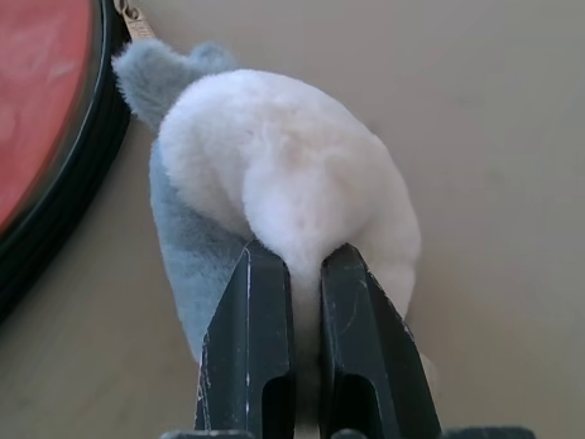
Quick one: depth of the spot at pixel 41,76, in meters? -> 0.167 meters
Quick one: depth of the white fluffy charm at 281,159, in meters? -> 0.112 meters
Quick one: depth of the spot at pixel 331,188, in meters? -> 0.113 meters
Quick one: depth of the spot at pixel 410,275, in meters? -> 0.125 meters
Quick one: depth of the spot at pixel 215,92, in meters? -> 0.115 meters
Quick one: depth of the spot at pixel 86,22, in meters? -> 0.172 meters
